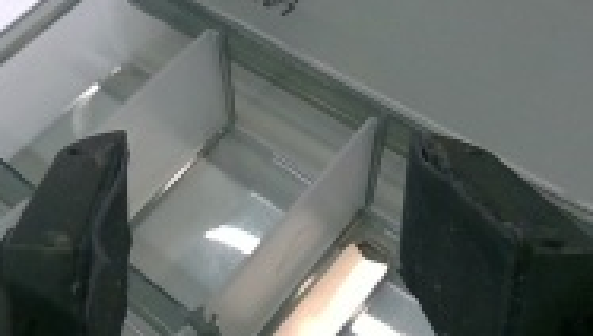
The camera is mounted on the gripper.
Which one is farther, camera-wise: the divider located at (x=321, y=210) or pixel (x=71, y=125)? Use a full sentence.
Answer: Of the two, the divider located at (x=321, y=210) and pixel (x=71, y=125), the farther is pixel (x=71, y=125).
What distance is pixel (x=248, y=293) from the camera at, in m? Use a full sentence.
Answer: The distance from the camera to pixel (x=248, y=293) is 0.148 m.
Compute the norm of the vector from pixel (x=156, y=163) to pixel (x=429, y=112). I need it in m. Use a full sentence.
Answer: The Euclidean distance from pixel (x=156, y=163) to pixel (x=429, y=112) measures 0.080 m.
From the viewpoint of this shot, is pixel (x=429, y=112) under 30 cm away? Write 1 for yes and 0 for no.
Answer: 1
